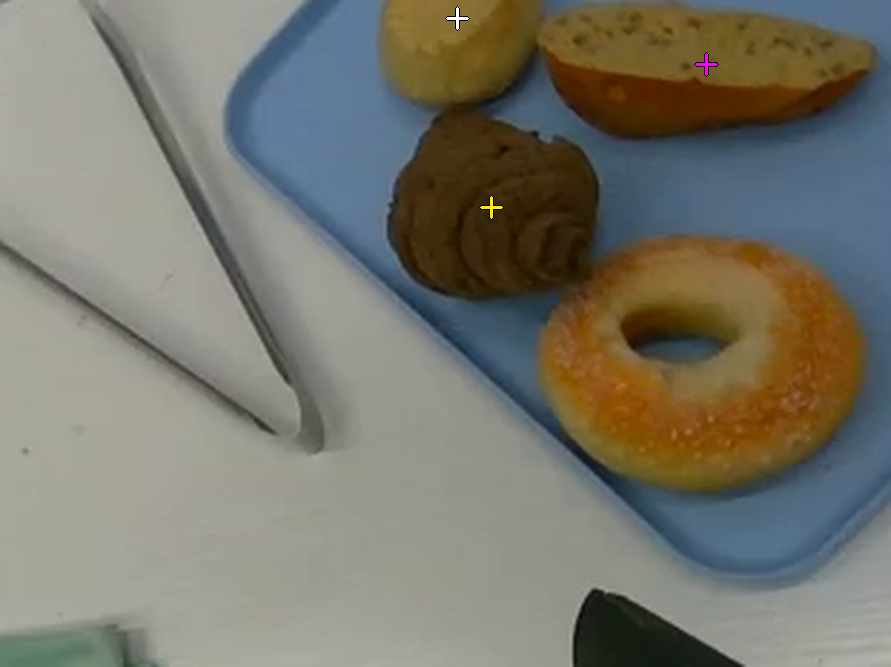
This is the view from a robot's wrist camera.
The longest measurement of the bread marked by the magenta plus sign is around 103 mm.
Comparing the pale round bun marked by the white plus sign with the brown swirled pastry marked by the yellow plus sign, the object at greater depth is the pale round bun.
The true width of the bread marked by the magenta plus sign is 41 mm.
